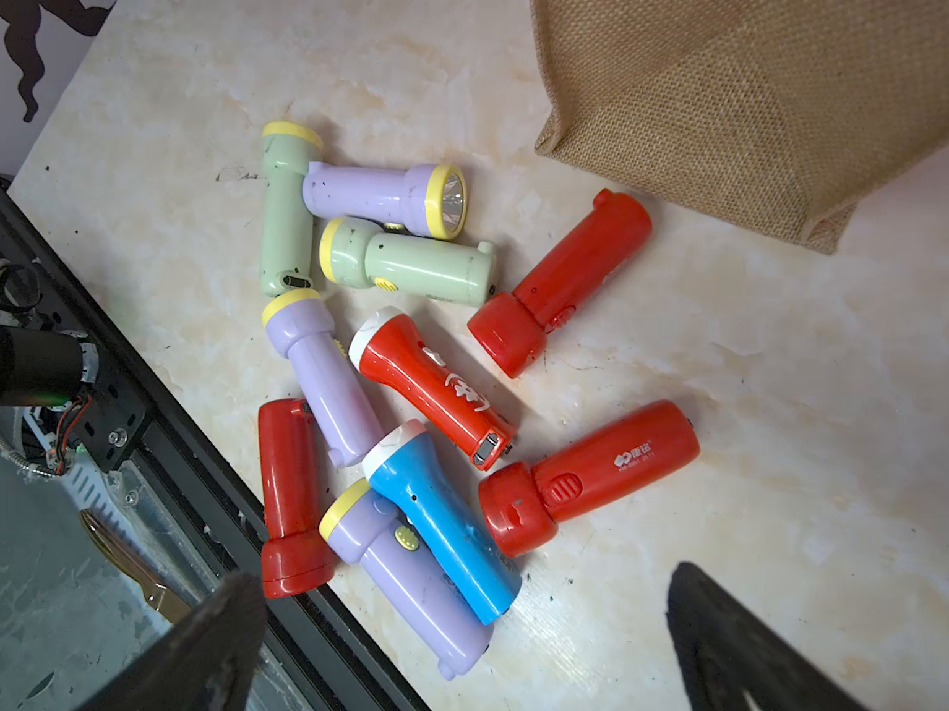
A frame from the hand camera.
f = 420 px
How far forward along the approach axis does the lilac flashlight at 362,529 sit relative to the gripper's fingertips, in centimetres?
Still 12.4 centimetres.
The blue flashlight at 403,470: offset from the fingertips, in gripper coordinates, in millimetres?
Using the gripper's own axes, the move from the fingertips to the blue flashlight at 403,470 is 39 millimetres to the left, 82 millimetres down and 135 millimetres forward.
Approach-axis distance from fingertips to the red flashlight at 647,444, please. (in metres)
Around 0.118 metres to go.
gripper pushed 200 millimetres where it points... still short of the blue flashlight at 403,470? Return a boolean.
false
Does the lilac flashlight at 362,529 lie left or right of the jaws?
Left, that's it.
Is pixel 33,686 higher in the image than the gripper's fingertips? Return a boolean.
False.
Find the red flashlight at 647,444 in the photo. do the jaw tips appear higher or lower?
The jaw tips are lower in the photo.
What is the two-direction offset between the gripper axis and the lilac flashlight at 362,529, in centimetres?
You'd move 6.5 centimetres to the left and 11.7 centimetres down.
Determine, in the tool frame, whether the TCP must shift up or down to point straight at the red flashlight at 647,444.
In the gripper frame, pointing straight at the red flashlight at 647,444 requires the gripper to move down.
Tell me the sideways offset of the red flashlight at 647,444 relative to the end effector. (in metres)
0.096 metres to the right or so.
